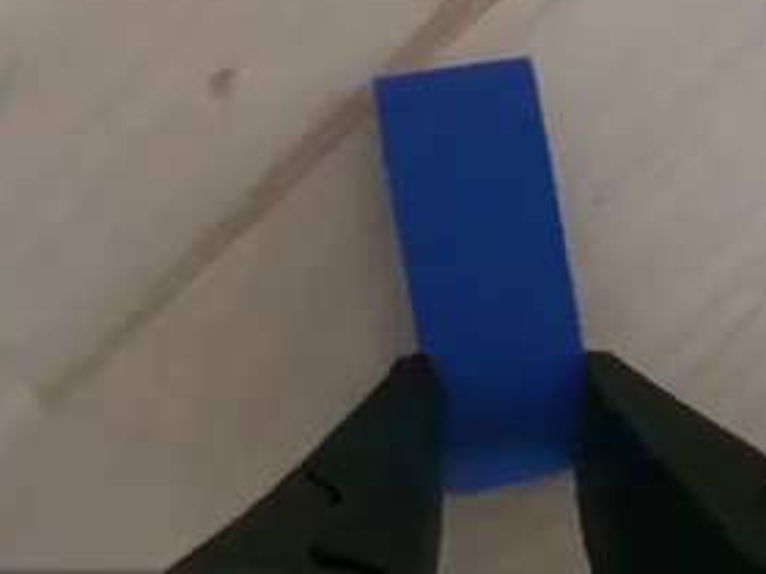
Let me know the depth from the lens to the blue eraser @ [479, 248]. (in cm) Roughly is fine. 9 centimeters
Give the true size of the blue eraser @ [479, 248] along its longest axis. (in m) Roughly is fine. 0.04 meters
